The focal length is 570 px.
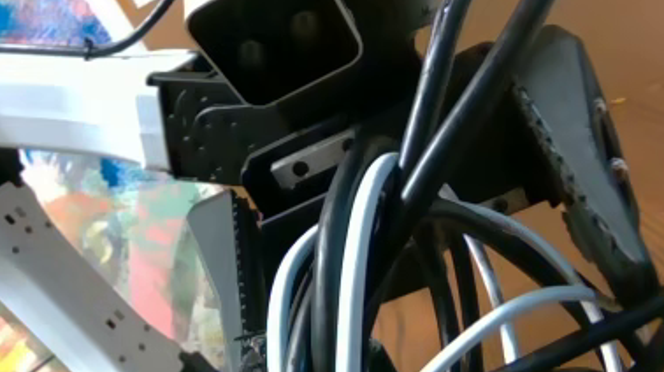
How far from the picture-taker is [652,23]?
90.2cm

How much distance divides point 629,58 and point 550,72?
2.893 feet

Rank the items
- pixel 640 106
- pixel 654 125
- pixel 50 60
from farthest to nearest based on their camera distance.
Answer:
1. pixel 640 106
2. pixel 654 125
3. pixel 50 60

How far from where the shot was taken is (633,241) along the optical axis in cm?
12.5

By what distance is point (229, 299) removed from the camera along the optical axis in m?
0.165

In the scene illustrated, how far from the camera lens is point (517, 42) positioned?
10.3cm

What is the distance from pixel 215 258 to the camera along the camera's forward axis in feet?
0.577

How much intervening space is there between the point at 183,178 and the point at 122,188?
77.3cm

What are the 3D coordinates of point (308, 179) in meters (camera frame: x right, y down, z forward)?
(-0.009, -0.002, 0.209)

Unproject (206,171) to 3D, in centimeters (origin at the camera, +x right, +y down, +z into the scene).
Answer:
(-6.2, -0.7, 27.6)

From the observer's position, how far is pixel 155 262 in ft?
3.419

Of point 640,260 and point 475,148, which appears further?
point 475,148

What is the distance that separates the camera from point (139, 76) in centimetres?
27.6

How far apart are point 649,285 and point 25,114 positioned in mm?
303

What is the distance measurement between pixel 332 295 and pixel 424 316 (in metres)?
0.608

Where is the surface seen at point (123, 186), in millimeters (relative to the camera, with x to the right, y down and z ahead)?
(-372, 2, 997)

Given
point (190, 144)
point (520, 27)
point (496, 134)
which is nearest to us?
point (520, 27)

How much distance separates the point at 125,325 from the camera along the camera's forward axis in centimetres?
42.1

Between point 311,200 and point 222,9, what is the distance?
0.075 meters

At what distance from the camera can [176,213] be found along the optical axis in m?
1.018

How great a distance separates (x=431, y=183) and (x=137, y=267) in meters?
1.030

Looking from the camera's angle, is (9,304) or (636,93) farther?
(636,93)

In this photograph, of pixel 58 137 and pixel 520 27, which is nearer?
pixel 520 27
